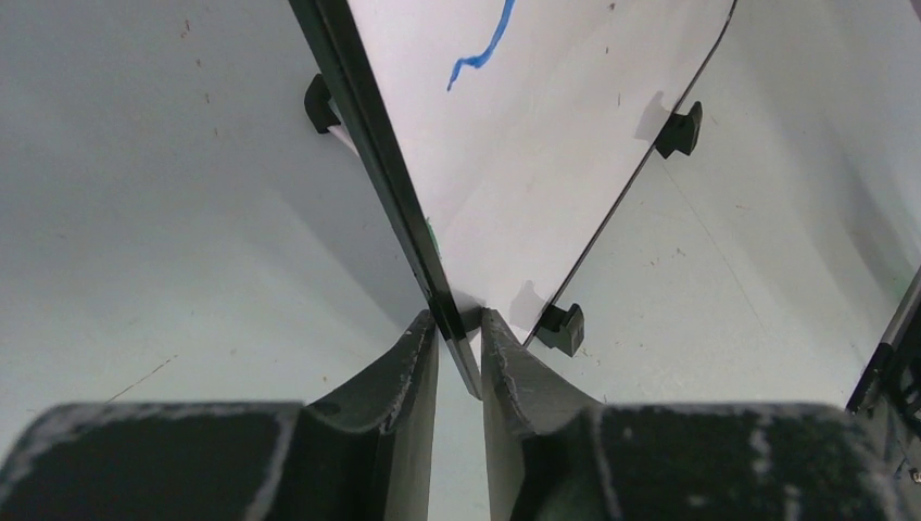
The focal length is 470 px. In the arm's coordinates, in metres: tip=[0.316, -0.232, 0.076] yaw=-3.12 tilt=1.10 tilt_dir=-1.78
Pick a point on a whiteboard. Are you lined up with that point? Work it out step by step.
Whiteboard: pixel (532, 87)
Going straight down, the gripper lands at: (458, 320)
Gap right in the picture ≈ 0.007 m
Gap up in the picture ≈ 0.062 m
Picture right, in the arm's axes = (cos(yaw), sin(yaw)) = (cos(-3.12), sin(-3.12)) = (-1.000, -0.022)
Picture up, in the arm's axes = (-sin(yaw), cos(yaw)) = (0.022, -1.000)
Move = gap right * picture right + gap up * picture up = 0.007 * (-1.000, -0.022) + 0.062 * (0.022, -1.000) = (-0.006, -0.062) m
Goal = tip + move = (0.316, -0.232) + (-0.006, -0.062) = (0.310, -0.294) m
Distance to move = sqrt((-0.006)^2 + (-0.062)^2) = 0.062 m
Lined up (within 0.02 m)? 0.062 >= 0.02, so no
